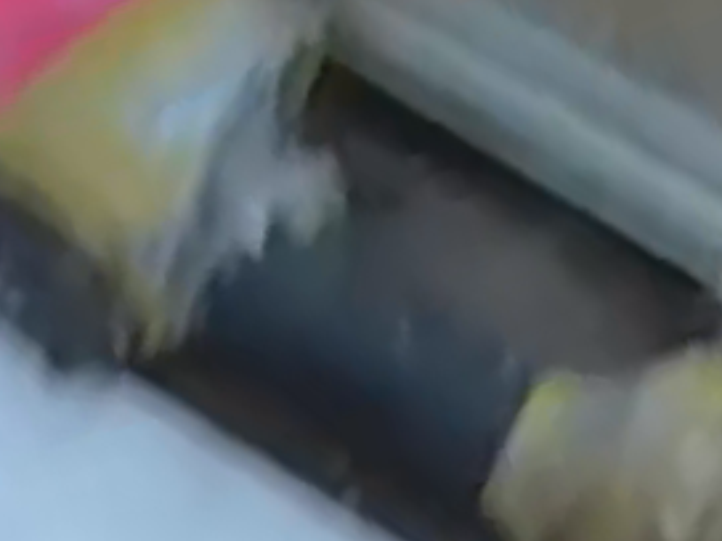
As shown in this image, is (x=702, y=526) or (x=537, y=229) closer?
(x=702, y=526)

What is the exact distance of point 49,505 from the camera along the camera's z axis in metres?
0.461

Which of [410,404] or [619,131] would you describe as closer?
[410,404]

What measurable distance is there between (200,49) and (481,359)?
103 millimetres

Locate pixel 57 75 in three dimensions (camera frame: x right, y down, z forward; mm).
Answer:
(-74, -48, 459)

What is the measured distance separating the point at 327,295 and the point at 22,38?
0.145 metres

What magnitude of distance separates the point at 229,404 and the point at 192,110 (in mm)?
75

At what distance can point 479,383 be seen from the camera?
47.1 cm

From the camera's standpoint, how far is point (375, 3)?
0.517 m

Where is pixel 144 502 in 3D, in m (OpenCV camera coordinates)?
(-0.053, 0.057, 0.465)

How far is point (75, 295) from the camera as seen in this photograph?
450 millimetres

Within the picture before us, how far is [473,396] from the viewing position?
0.468 m

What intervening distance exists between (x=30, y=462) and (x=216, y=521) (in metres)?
0.048

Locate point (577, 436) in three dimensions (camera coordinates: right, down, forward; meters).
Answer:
(0.048, 0.037, 0.441)

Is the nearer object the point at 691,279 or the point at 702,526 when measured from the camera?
the point at 702,526

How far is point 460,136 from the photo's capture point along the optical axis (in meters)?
0.510

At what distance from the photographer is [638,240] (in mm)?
499

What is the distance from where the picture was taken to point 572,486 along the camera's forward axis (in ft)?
1.449

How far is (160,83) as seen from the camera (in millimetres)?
462

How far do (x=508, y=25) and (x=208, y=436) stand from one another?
0.142 metres

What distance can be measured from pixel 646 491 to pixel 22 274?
5.98 inches
